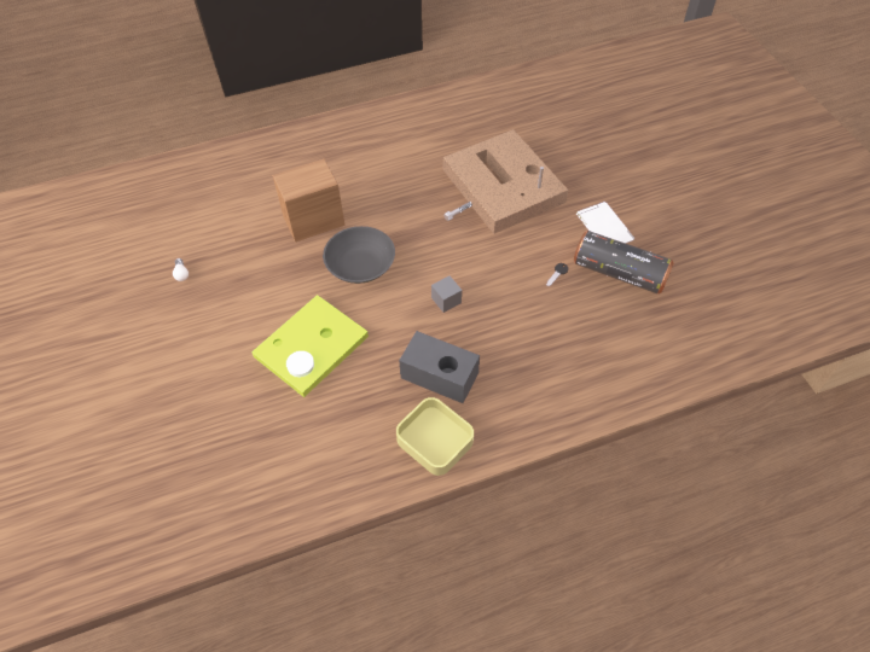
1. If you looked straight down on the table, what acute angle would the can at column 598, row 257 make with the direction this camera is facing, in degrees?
62 degrees
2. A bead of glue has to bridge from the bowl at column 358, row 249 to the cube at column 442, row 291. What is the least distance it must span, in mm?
69 mm
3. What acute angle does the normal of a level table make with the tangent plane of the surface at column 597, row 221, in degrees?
90 degrees
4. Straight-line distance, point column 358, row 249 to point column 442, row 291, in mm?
165 mm
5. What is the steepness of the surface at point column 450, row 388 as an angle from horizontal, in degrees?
89 degrees
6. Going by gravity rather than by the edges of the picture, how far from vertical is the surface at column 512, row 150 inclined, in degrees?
90 degrees
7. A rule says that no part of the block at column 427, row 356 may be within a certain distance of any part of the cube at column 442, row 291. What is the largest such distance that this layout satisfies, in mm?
71 mm
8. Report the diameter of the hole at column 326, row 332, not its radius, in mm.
18 mm
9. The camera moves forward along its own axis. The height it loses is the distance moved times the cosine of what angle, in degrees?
34 degrees
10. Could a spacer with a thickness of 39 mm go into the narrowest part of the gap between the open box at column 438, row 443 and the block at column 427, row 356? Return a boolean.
false
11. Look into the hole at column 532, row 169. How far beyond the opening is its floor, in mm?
16 mm
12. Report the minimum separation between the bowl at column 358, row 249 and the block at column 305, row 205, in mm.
32 mm
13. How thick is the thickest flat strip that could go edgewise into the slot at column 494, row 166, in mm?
22 mm
